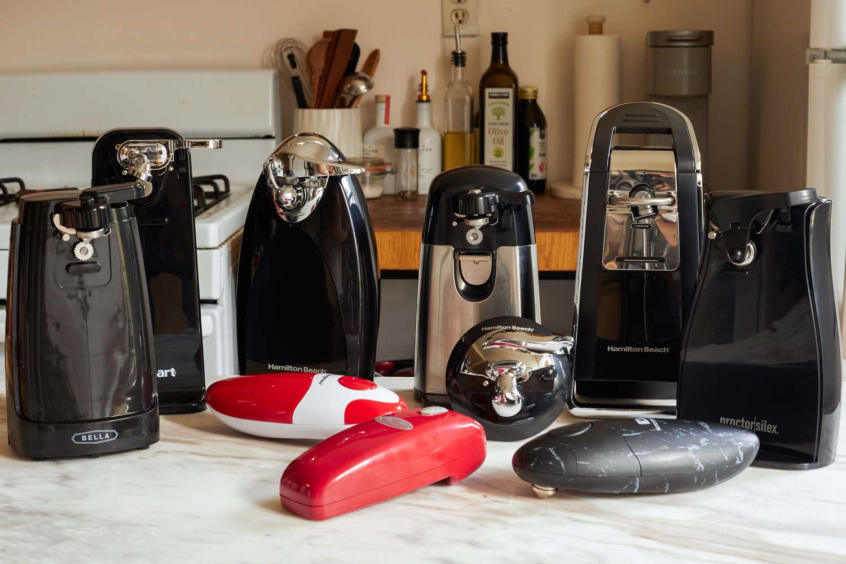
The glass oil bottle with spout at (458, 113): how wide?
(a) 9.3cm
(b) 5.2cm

b

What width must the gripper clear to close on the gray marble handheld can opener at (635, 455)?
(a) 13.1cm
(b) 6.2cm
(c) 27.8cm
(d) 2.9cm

b

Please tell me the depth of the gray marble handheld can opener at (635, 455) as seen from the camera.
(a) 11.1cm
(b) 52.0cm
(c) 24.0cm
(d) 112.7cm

d

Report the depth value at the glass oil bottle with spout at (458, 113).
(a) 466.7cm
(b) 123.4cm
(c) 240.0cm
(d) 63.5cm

c

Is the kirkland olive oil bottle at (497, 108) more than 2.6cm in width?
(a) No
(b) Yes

b

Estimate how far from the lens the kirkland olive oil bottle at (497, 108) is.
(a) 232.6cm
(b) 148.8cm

a

